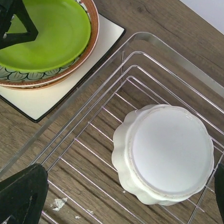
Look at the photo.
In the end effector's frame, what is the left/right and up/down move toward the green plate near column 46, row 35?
12.8 cm to the left; 5.1 cm up.
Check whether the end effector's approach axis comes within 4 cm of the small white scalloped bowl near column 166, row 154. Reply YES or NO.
NO.
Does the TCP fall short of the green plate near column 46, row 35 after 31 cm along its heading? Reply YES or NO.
NO.
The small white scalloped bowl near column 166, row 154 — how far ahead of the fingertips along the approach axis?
11.0 cm.
